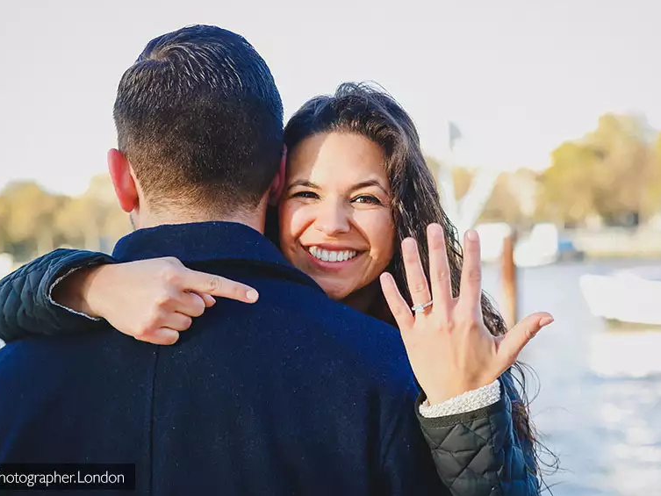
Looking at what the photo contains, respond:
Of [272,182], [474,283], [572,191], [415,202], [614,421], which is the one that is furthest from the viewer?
[572,191]

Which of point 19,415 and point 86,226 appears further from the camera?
point 86,226

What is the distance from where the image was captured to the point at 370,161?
2362 millimetres

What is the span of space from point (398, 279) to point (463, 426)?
1.07 metres

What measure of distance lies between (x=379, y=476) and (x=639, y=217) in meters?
57.3

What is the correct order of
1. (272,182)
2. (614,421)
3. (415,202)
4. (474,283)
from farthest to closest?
1. (614,421)
2. (415,202)
3. (272,182)
4. (474,283)

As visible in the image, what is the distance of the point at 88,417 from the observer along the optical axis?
146 centimetres

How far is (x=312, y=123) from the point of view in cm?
238

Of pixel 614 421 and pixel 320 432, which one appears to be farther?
pixel 614 421

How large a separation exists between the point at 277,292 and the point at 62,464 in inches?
17.3

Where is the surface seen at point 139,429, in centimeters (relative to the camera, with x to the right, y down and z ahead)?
(-30, 29, 143)

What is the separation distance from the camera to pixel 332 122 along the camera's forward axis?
236 cm

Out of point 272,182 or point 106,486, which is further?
point 272,182

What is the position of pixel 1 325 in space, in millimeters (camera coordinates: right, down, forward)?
(-607, 142, 1685)

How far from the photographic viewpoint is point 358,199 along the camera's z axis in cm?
234

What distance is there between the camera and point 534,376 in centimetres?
1322

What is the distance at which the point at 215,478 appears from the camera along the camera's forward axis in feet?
4.69

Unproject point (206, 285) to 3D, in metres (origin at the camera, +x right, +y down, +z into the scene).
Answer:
(-0.20, 0.06, 1.47)

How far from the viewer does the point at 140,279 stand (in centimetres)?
152

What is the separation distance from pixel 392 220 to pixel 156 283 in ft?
3.31

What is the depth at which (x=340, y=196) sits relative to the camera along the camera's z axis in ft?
7.50

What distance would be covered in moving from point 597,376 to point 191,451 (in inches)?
489

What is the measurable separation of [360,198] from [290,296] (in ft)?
2.80
